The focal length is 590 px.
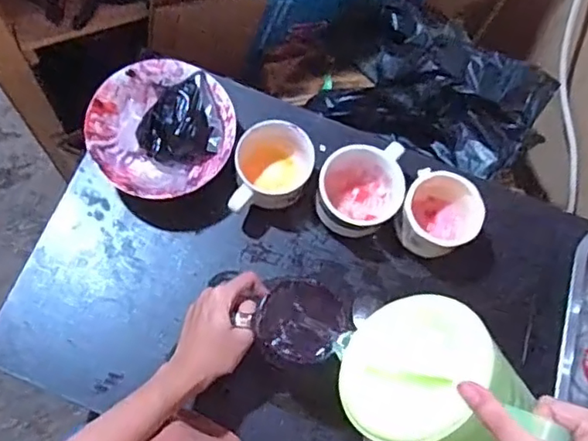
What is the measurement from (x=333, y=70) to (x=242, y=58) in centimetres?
13.9

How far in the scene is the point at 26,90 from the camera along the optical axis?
89.9 cm

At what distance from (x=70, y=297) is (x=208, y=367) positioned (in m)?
0.193

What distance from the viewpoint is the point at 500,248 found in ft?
2.168

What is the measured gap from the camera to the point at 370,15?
32.50 inches

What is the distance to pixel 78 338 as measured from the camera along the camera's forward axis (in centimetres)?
60.1

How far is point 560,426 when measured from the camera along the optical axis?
0.373 metres

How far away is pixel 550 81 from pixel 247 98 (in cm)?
35.8

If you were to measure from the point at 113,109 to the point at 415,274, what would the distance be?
377mm

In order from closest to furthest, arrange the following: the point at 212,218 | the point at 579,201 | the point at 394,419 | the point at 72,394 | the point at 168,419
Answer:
the point at 394,419, the point at 168,419, the point at 72,394, the point at 212,218, the point at 579,201

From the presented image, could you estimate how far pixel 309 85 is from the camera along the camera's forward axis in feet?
2.659

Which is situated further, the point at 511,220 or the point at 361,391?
the point at 511,220

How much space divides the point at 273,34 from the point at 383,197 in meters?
0.284

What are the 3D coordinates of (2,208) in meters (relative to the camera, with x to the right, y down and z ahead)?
(-0.663, -0.027, 1.311)

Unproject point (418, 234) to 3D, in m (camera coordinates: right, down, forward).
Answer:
(0.125, 0.014, 0.610)

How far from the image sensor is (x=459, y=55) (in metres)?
0.703

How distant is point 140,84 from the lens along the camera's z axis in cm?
64.1

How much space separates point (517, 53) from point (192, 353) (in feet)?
2.669

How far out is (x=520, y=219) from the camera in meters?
0.683

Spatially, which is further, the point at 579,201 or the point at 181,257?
the point at 579,201

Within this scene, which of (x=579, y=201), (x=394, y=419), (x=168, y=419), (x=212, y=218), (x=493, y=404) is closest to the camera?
(x=493, y=404)

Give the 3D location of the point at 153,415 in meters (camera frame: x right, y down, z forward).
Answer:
(-0.112, 0.156, 0.466)

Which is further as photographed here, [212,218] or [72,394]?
[212,218]
